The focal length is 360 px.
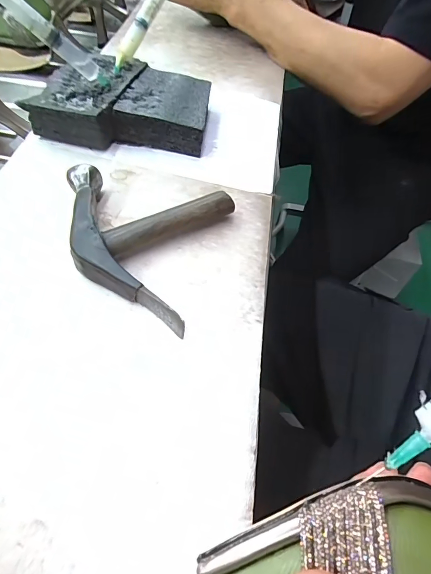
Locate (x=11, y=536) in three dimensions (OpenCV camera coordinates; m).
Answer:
(-0.100, 0.123, 0.175)

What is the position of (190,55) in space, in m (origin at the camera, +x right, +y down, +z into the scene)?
(-0.034, -0.319, 0.489)

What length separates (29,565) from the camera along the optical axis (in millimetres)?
169

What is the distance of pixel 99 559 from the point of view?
0.566 ft

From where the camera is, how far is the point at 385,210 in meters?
0.719

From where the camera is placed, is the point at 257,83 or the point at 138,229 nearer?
the point at 138,229

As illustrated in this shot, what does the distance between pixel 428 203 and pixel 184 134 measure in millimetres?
580

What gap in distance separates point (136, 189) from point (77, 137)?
0.086 metres

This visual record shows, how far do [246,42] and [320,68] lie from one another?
0.133m

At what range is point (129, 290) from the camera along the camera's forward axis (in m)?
0.240

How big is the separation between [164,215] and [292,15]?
373 millimetres

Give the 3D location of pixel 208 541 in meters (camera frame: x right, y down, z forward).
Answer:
(-0.004, 0.129, 0.181)

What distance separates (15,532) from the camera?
0.176 metres

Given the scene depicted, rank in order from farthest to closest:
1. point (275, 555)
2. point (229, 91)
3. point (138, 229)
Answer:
point (229, 91)
point (138, 229)
point (275, 555)

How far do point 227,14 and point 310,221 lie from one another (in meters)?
0.424

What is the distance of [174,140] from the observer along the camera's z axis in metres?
0.346

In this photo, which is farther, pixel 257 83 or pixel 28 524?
pixel 257 83

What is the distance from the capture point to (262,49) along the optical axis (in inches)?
20.21

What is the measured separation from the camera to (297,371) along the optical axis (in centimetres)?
43.8

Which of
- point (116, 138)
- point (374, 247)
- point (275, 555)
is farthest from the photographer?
point (374, 247)

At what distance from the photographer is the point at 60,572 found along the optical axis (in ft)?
0.553

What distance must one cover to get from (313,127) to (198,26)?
36.8cm

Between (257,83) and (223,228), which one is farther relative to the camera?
(257,83)
